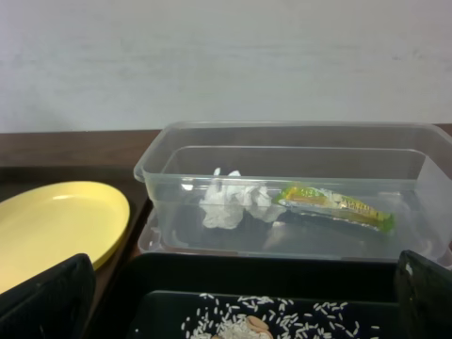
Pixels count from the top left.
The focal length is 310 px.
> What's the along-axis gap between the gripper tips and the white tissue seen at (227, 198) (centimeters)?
17.6
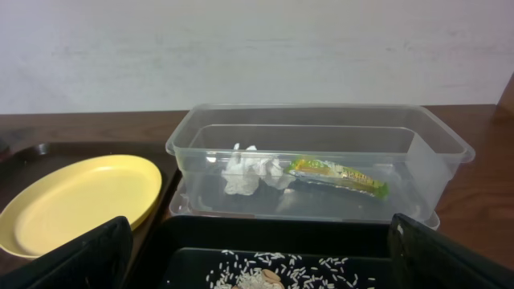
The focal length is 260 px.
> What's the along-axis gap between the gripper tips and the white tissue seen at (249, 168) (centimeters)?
17.6
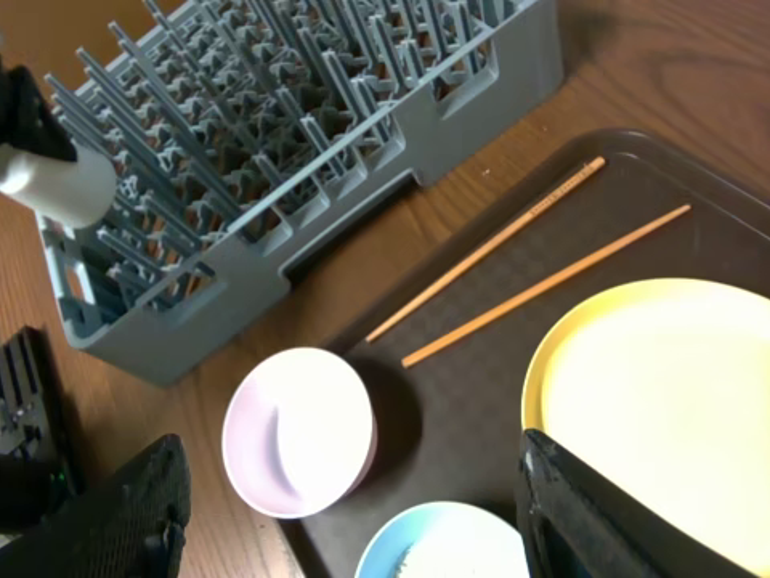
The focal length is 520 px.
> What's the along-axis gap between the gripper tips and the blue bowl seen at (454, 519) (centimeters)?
16.7
